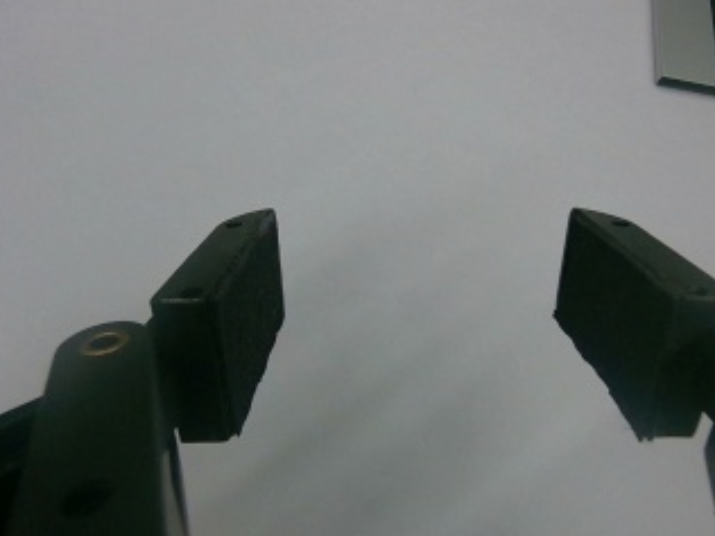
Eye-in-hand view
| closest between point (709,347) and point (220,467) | Point (709,347). |
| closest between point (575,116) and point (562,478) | Point (562,478). |
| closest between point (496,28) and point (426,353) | Point (426,353). |
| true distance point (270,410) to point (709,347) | 5 in. |
